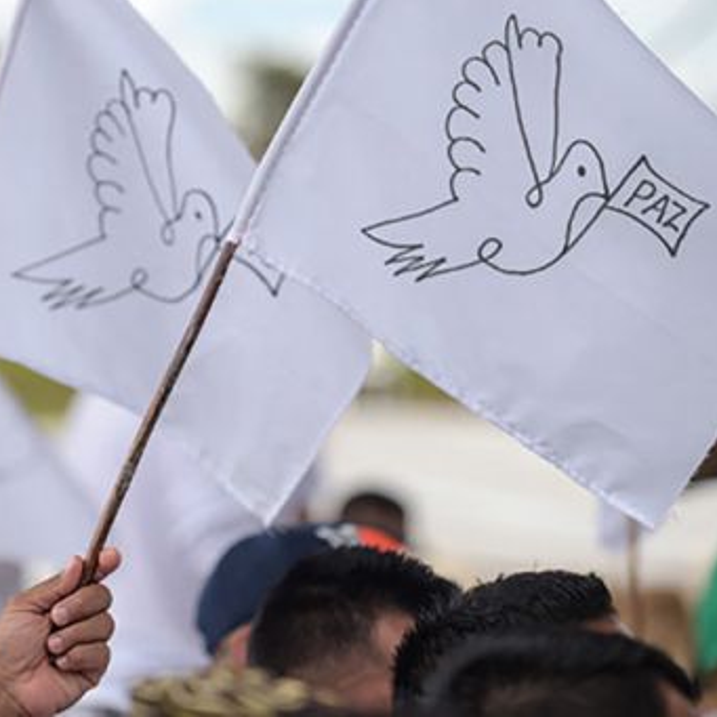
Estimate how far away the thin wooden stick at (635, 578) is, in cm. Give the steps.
Edges: (632, 520), (637, 635)
Real size ~ 23.9 cm
Apparent size = sqrt((637 - 632)**2 + (635 - 520)**2) = 115 px
Focal length ~ 1800 px
Depth = focal length * real size / apparent size = 1800 * 23.9 / 115 = 374.1 cm
